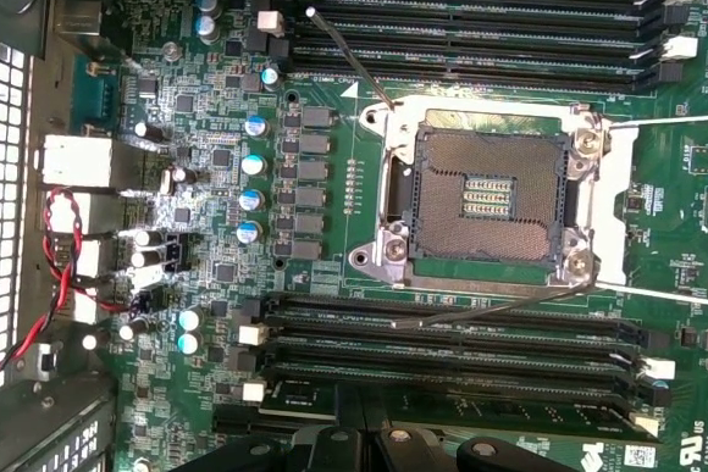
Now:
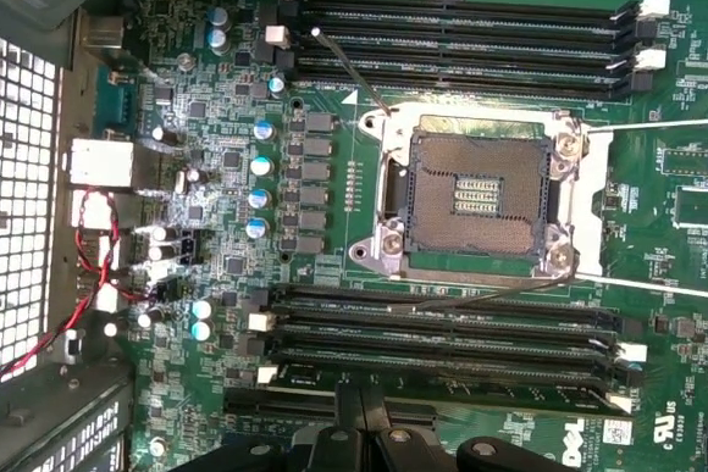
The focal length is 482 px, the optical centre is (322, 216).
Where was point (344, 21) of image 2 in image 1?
[344, 7]
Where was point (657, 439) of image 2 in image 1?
[683, 462]
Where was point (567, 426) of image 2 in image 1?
[585, 447]
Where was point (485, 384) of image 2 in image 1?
[497, 403]
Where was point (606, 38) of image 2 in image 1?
[630, 25]
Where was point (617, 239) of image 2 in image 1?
[640, 244]
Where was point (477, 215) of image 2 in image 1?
[488, 218]
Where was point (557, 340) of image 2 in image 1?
[574, 355]
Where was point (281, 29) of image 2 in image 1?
[274, 15]
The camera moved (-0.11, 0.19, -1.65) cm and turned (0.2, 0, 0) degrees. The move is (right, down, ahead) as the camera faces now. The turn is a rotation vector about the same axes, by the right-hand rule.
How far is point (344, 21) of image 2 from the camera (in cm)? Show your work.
In image 1: (344, 7)
Lens distortion: small
Corrected for the turn = (344, 7) rotated by (-0.2, 0, 0) degrees = (344, 9)
Disparity in y = 9 - 21 = -12 px
Pixels from centre = 9 - 216 = -207 px
Depth = (focal length · move down - pixels from centre · move ahead) / disparity = (482 · 0.19 - (-207) · (-1.65)) / (-12) = (91.58 - 341.55) / (-12) = -249.97 / (-12) = 20.8 cm
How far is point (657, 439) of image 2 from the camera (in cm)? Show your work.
In image 1: (683, 462)
Lens distortion: small
Corrected for the turn = (683, 462) rotated by (-0.2, 0, 0) degrees = (684, 464)
Disparity in x = 684 - 657 = 27 px
Pixels from centre = 684 - 322 = 362 px
Depth = (focal length · move right - pixels from centre · move ahead) / disparity = (482 · (-0.11) - 362 · (-1.65)) / 27 = (-53.02 - (-597.3)) / 27 = 544.28 / 27 = 20.2 cm
